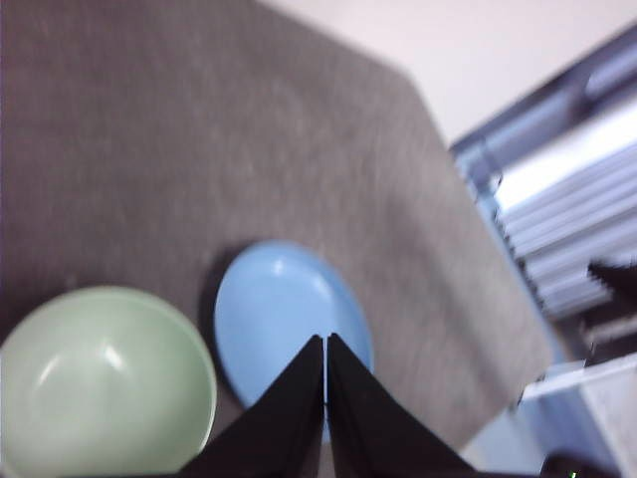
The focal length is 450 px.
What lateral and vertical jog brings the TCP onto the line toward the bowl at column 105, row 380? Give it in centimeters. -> Left: 16.1 centimetres, then down: 14.0 centimetres.
